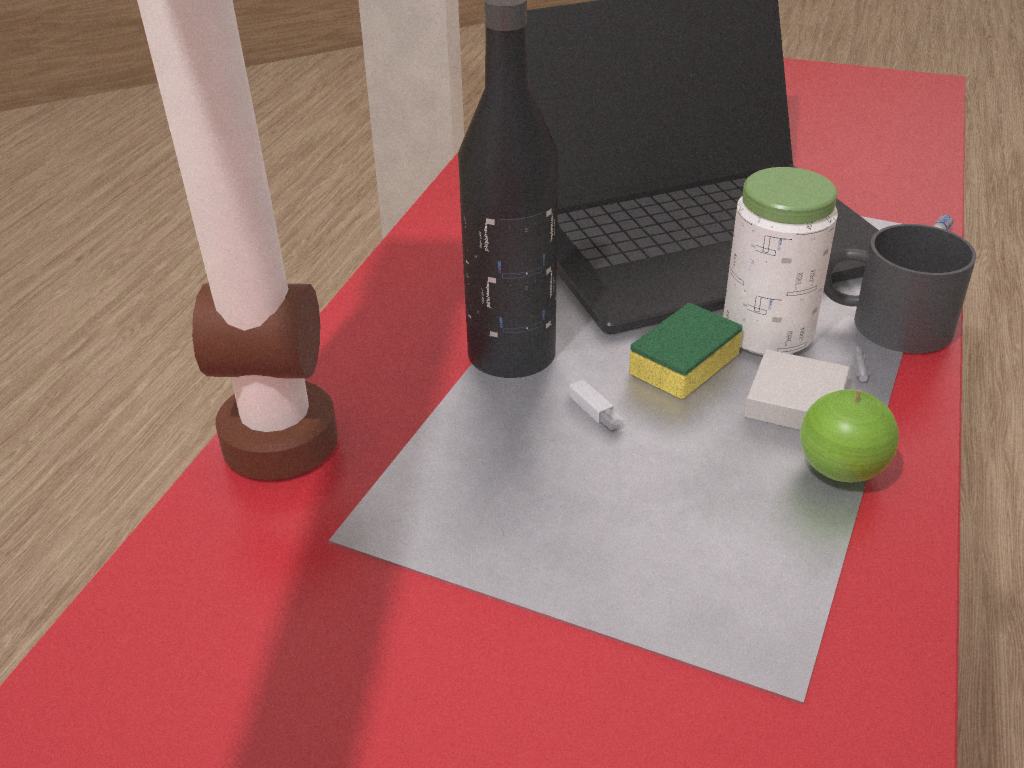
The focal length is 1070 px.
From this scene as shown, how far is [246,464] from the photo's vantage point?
79.5cm

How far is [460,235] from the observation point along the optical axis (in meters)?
1.09

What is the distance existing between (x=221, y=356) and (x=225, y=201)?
0.402 ft

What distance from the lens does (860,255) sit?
3.007 ft

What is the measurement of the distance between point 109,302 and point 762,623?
2291 mm

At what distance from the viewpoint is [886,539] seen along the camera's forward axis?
74.8 cm

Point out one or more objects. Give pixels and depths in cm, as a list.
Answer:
- plug (595, 404): 84.8 cm
- mug (908, 295): 88.6 cm

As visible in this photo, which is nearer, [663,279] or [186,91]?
[186,91]

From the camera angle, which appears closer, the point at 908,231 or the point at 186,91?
the point at 186,91

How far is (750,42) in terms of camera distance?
113.7cm

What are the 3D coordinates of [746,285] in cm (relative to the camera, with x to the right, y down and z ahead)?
(19.3, -8.1, 88.3)

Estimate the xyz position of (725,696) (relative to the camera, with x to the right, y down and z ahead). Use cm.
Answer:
(12.9, 18.8, 64.7)

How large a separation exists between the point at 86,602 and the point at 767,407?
20.22 inches

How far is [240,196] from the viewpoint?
673 millimetres

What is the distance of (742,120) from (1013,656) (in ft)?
3.62

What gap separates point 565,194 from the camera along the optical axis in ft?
3.62

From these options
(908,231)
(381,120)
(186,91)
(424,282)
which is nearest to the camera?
(186,91)

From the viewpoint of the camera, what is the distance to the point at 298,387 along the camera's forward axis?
79.1 cm
